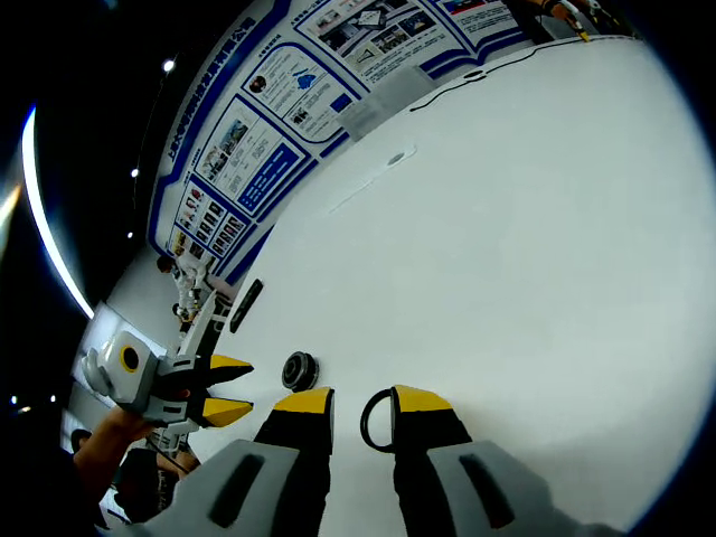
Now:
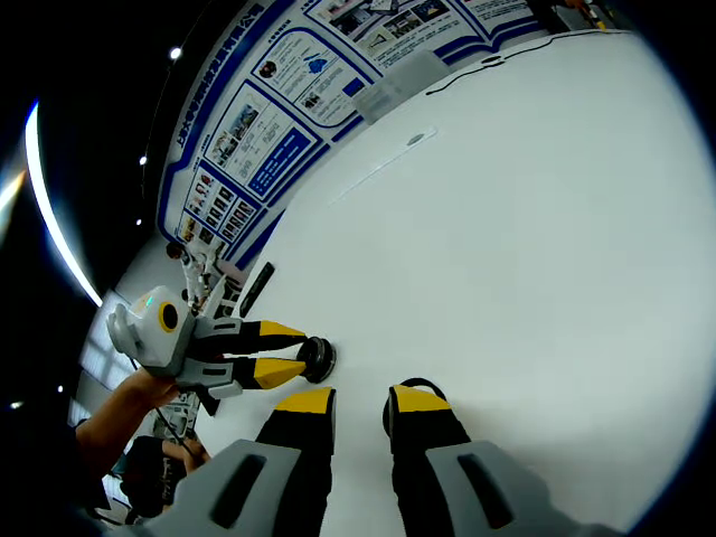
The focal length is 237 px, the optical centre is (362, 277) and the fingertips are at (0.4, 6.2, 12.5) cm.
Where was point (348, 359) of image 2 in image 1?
[331, 372]
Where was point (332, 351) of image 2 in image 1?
[315, 364]
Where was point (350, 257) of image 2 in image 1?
[334, 275]
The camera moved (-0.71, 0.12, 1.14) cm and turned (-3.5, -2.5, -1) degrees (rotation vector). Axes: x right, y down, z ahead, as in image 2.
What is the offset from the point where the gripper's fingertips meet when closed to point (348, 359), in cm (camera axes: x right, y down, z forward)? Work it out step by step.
Match in image 1: (331, 372)
Lens distortion: small
Corrected for the turn = (331, 372) rotated by (3.5, 2.5, 1) degrees = (341, 355)
Disparity in x = 341 − 348 = -7 px, too small to triangulate
Depth by eye ≈ 19.7 cm
Right of the camera ≈ -1.2 cm
Down from the camera ≈ 7.2 cm
From the fingertips = (right, down, depth) − fingertips = (-1.2, 7.2, 19.7) − (0.4, 6.2, 12.5) = (-1.6, 1.0, 7.2) cm
Between the fingers? no
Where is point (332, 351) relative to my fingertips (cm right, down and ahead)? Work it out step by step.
Match in image 1: (315, 364)
Lens distortion: small
Corrected for the turn = (315, 364) rotated by (3.5, 2.5, 1) degrees = (325, 347)
Disparity in x = 325 − 332 = -7 px, too small to triangulate
Depth by eye ≈ 21.2 cm
Right of the camera ≈ -2.8 cm
Down from the camera ≈ 6.9 cm
From the fingertips = (right, down, depth) − fingertips = (-2.8, 6.9, 21.2) − (0.4, 6.2, 12.5) = (-3.2, 0.7, 8.7) cm
Between the fingers? no
